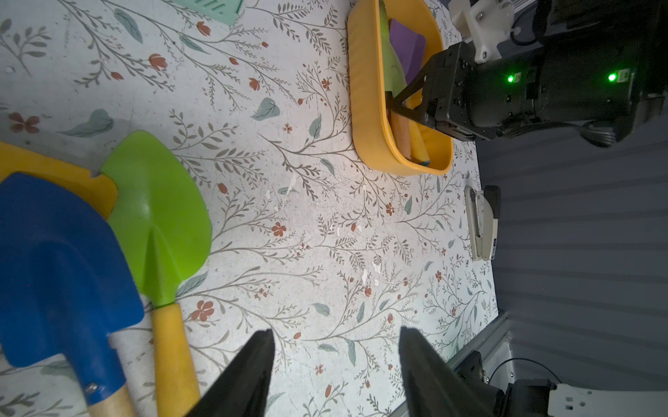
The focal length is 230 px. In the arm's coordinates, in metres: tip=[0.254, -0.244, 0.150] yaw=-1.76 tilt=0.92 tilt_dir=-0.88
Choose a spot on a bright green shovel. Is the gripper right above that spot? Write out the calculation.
Bright green shovel: pixel (159, 216)
Where the gripper would land: (229, 298)
Error right in the image: about -0.055 m
Error up in the image: about 0.058 m
Image right, in the arm's axes = (cos(yaw), sin(yaw)) = (cos(-1.76), sin(-1.76)) = (-0.188, -0.982)
Image up, in the arm's axes = (-sin(yaw), cos(yaw)) = (0.982, -0.188)
Move = error right * image right + error up * image up = -0.055 * (-0.188, -0.982) + 0.058 * (0.982, -0.188) = (0.067, 0.043) m
Target = tip + move = (0.254, -0.244) + (0.067, 0.043) = (0.321, -0.201) m
Length of the move = sqrt(0.067^2 + 0.043^2) = 0.080 m
Lined up (within 0.02 m)? 0.080 >= 0.02, so no
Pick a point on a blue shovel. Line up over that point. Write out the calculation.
Blue shovel: pixel (61, 267)
Where the gripper would land: (229, 298)
Error right in the image: about -0.096 m
Error up in the image: about 0.026 m
Image right, in the arm's axes = (cos(yaw), sin(yaw)) = (cos(-1.76), sin(-1.76)) = (-0.188, -0.982)
Image up, in the arm's axes = (-sin(yaw), cos(yaw)) = (0.982, -0.188)
Move = error right * image right + error up * image up = -0.096 * (-0.188, -0.982) + 0.026 * (0.982, -0.188) = (0.044, 0.089) m
Target = tip + move = (0.254, -0.244) + (0.044, 0.089) = (0.298, -0.155) m
Length of the move = sqrt(0.044^2 + 0.089^2) = 0.099 m
Lined up to begin with (within 0.02 m)? 0.099 >= 0.02, so no
